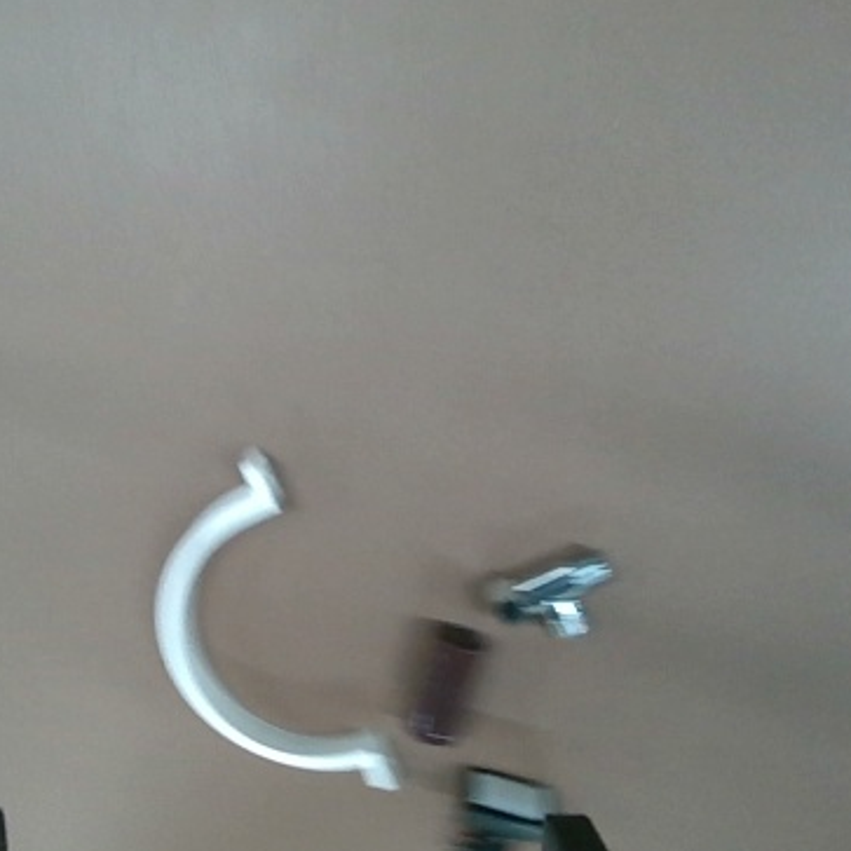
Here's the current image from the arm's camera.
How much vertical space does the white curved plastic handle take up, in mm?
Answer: 20 millimeters
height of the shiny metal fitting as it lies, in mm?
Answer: 17 millimeters
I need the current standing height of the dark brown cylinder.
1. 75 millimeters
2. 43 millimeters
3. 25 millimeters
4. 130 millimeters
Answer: 3. 25 millimeters
